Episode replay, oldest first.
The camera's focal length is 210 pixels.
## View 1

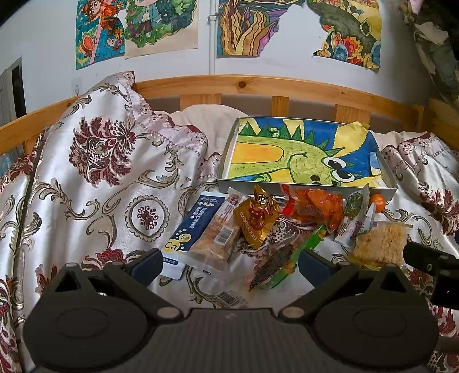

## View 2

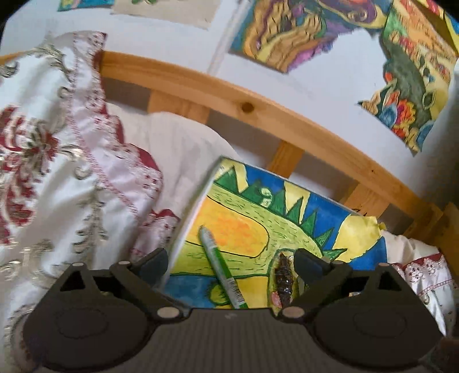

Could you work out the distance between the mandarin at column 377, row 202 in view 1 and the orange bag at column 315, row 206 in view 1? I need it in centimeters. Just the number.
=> 13.9
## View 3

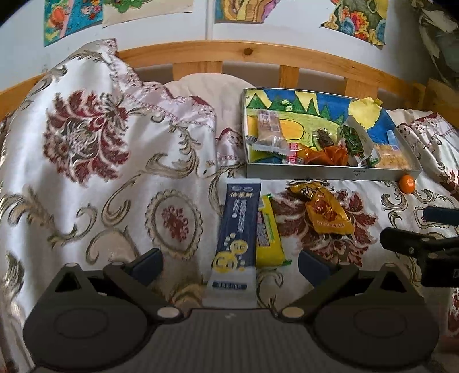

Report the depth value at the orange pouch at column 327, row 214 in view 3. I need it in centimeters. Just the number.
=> 24.2
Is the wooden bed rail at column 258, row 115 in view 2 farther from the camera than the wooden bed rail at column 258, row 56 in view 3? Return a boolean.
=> false
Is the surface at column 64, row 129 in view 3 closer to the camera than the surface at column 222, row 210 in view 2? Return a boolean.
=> true
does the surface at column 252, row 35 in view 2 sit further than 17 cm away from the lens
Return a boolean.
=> true
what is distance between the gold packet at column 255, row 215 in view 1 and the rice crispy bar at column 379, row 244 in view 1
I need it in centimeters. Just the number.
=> 18.0
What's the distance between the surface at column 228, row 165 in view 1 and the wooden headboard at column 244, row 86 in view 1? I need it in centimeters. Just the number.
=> 24.4
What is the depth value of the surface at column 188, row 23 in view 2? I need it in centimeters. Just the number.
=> 31.3
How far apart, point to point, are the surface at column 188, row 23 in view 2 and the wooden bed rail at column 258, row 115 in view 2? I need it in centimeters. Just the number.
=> 25.1
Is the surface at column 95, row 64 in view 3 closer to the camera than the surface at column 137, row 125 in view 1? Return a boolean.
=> true
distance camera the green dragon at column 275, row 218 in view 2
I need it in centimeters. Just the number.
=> 35.0
